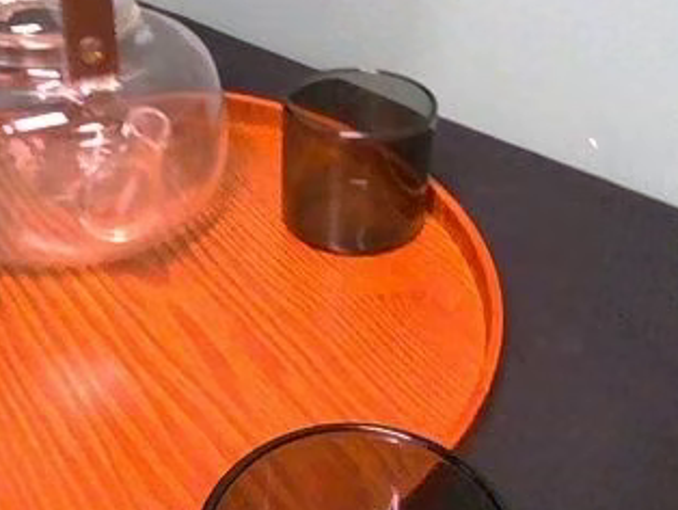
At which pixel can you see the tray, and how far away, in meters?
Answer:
(463, 336), 0.33 m
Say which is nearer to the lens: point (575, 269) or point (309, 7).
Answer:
Point (575, 269).
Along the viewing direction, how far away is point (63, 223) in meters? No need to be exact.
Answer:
Around 0.33 m.
